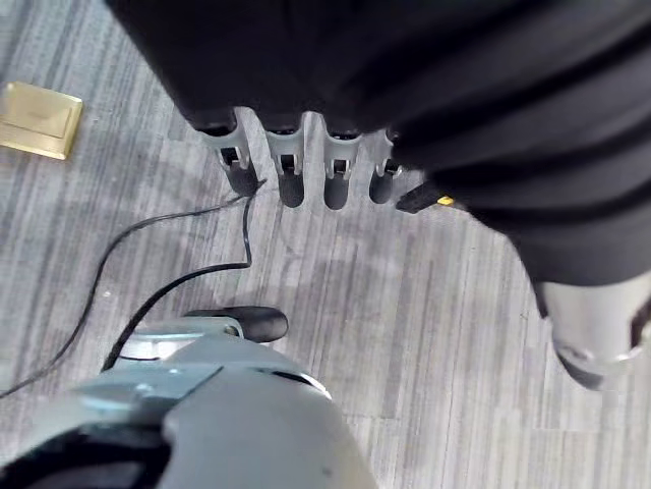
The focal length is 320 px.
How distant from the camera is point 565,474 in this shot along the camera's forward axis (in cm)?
77.4

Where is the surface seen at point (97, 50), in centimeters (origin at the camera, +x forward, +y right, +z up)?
(52.9, -39.8, 35.9)

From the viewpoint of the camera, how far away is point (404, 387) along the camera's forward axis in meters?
0.655

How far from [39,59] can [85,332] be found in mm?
457

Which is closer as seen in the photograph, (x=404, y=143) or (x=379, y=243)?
(x=404, y=143)

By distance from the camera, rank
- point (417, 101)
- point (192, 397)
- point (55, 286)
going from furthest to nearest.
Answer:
point (55, 286), point (192, 397), point (417, 101)

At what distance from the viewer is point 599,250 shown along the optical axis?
0.222 feet

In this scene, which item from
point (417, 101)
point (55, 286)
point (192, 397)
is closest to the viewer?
point (417, 101)

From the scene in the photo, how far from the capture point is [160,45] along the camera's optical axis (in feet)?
0.239

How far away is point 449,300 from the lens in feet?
2.278

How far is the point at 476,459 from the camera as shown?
69.9cm

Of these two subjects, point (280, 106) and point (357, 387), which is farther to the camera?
point (357, 387)

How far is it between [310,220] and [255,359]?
432 mm

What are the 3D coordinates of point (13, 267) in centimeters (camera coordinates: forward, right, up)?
(50.8, -51.7, -0.8)

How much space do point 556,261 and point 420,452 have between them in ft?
2.363

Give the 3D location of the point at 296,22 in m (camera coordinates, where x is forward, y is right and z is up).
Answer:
(0.053, -0.006, 0.040)

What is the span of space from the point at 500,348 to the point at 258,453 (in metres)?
0.750

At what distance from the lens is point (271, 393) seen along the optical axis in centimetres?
16.1

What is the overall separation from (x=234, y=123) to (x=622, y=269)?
5.24 inches

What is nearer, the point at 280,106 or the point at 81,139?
the point at 280,106

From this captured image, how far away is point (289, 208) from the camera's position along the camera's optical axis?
610 millimetres

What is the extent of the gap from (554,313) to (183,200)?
59.6cm

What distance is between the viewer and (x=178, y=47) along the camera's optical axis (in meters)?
0.073
